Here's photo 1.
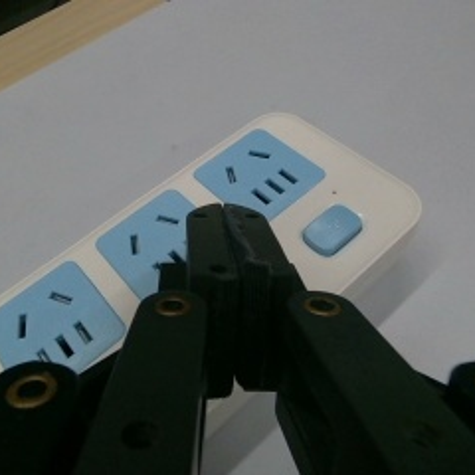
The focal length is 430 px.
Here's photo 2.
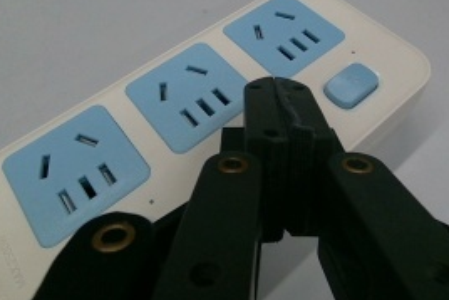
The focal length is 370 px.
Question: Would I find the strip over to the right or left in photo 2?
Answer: Right.

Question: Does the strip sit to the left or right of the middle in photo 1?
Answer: Left.

